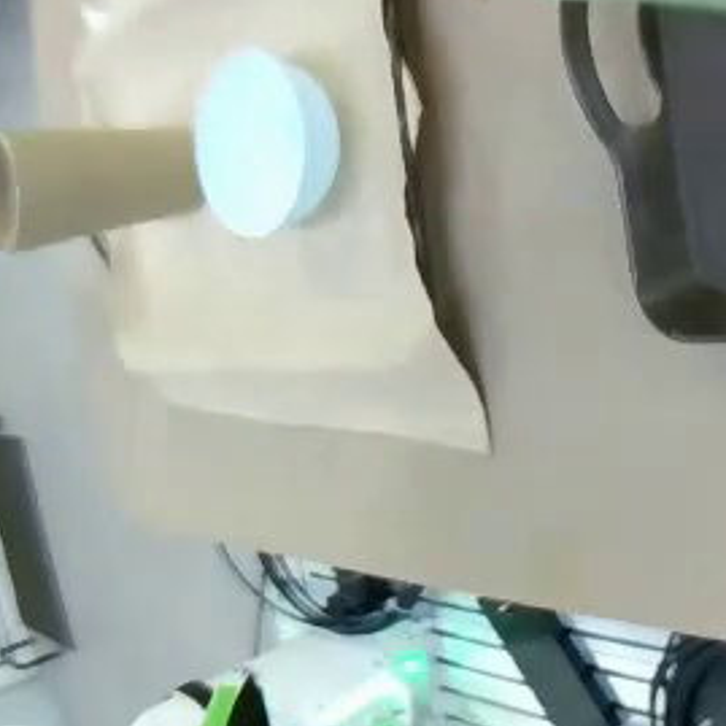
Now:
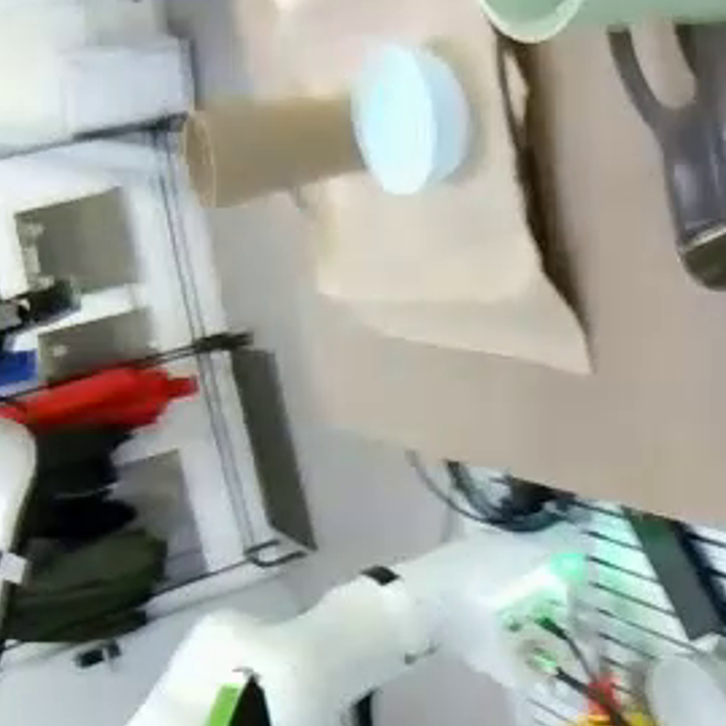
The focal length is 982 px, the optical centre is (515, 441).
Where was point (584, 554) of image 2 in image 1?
[429, 655]
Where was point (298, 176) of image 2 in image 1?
[115, 216]
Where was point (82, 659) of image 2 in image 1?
out of view
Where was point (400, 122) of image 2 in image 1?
[258, 148]
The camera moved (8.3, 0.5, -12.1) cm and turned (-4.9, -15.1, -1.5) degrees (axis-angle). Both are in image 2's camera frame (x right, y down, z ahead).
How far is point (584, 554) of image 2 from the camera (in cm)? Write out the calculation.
Match in image 1: (429, 655)
Lens distortion: small
Without the rotation = (429, 655) rotated by (4.9, 15.1, 1.5) degrees = (685, 571)
Parallax in x = 685 - 584 = 101 px
Pixels from centre = 685 - 515 = 170 px
Depth = (focal length × move right - pixels from centre × move ahead) / parallax = (982 × 8.3 - 170 × (-12.1)) / 101 = (8150.6 - (-2057)) / 101 = 10207.6 / 101 = 101.1 cm
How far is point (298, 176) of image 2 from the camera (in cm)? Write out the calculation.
Match in image 1: (115, 216)
Lens distortion: too large to triangulate
Depth ≈ 81.0 cm
